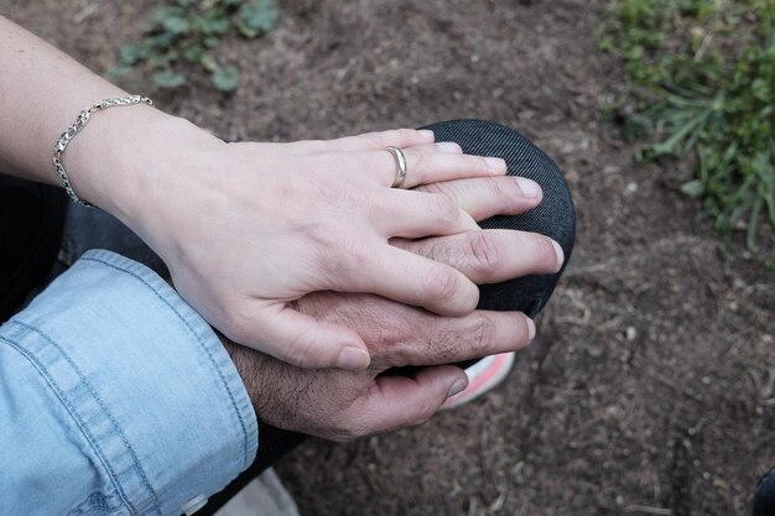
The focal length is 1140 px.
Q1. How much distance separates the camera from the silver chain bracelet? I need it in cm. Return JSON.
A1. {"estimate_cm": 57.8}

